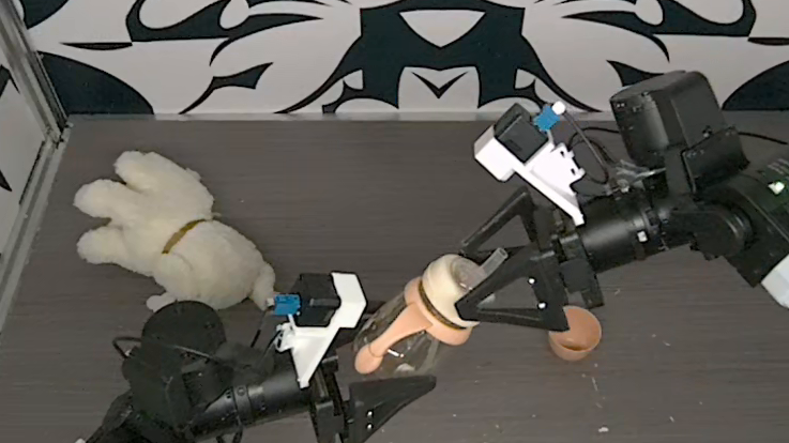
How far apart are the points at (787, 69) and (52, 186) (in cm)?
108.3
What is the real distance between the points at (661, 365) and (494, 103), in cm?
47.6
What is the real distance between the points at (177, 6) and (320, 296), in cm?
69.0
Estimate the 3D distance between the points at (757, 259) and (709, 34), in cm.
74.8
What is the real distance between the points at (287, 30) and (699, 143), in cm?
72.7
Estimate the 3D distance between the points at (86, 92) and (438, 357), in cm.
83.3
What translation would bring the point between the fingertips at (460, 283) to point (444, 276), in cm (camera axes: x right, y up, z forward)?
-1.3, 0.6, -0.9
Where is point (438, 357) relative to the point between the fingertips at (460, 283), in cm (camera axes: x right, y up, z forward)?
-1.7, -6.3, 2.1
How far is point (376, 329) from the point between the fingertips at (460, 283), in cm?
10.7
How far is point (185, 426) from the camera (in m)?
0.572
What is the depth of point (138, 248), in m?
0.996
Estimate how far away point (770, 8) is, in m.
1.140
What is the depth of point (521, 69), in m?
1.215
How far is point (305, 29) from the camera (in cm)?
114.7
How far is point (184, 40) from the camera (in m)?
1.133
